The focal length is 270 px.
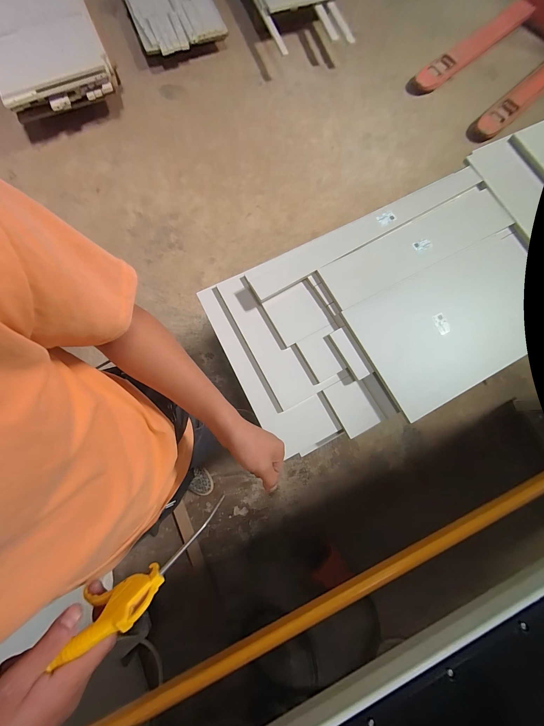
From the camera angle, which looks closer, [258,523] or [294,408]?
[294,408]

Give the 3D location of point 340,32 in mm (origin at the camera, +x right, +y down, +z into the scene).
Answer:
(410, -1984, 1611)

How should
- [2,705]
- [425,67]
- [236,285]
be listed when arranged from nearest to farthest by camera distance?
[2,705] < [236,285] < [425,67]

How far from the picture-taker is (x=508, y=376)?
131.5 cm

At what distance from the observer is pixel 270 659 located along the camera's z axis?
1195 mm

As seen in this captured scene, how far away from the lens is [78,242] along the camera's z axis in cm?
24.0

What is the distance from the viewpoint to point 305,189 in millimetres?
1583

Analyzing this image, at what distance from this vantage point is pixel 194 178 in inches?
70.90

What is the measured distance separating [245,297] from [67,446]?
2.228 feet

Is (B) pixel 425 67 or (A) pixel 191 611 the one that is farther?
(B) pixel 425 67

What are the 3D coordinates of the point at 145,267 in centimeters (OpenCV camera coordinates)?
(-75.6, -56.8, 159.9)

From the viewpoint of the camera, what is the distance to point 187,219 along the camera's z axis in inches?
66.29

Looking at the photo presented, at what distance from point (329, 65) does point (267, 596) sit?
294.2cm

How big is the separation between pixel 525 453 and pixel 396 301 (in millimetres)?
1153

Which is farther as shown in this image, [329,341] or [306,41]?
[306,41]

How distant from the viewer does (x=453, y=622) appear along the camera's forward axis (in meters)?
0.416

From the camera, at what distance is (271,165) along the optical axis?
5.609 ft

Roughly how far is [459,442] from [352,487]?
2.389ft

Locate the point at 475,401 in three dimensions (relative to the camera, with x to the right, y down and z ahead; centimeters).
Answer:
(107.9, 20.2, 142.1)

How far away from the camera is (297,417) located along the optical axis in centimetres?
78.2

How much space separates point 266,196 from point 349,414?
1.447 metres

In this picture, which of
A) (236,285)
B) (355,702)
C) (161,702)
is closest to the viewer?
(355,702)

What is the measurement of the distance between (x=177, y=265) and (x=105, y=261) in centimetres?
146.7
